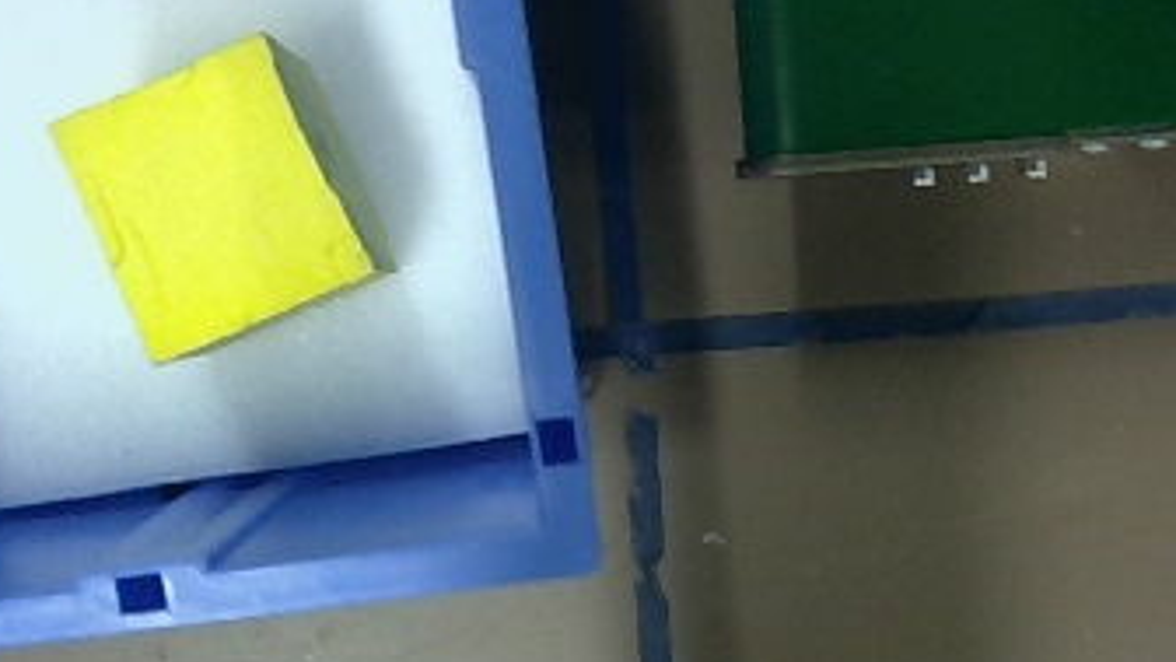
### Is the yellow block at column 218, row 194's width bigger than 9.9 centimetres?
No

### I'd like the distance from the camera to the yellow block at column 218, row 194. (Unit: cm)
Roughly 39.6 centimetres from the viewpoint.

